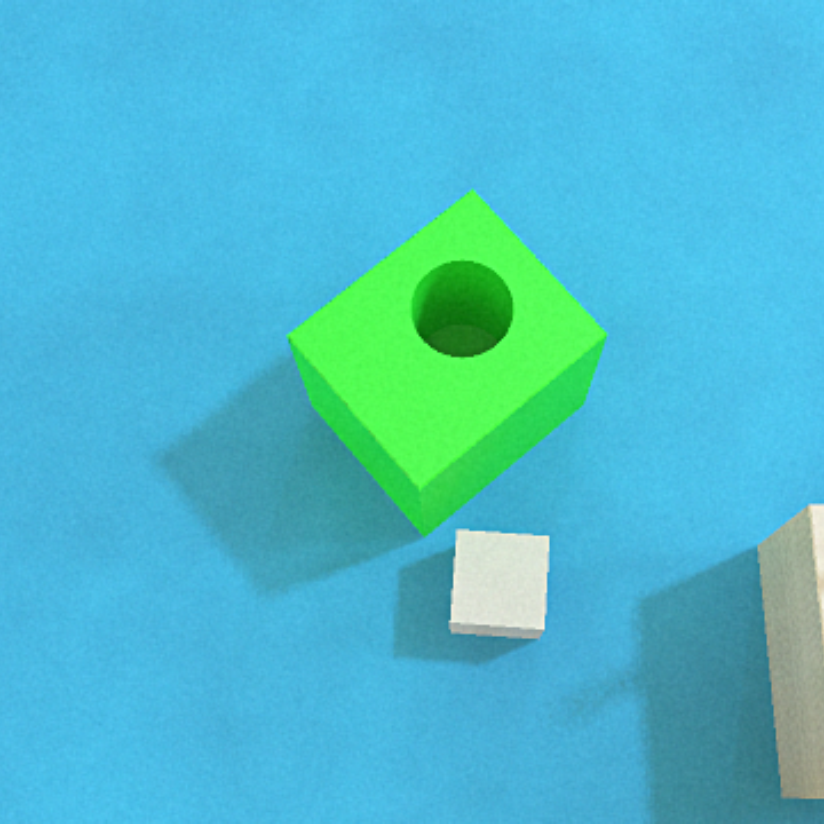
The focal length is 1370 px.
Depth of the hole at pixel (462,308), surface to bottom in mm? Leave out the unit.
49
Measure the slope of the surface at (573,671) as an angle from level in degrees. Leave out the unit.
0
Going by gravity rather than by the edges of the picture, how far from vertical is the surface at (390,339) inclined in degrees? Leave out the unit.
90
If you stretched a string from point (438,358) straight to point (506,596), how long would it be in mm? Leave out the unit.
69
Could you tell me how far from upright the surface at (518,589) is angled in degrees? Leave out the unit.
90
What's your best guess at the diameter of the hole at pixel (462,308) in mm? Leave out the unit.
26
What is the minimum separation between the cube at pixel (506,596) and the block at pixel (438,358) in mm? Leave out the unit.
7
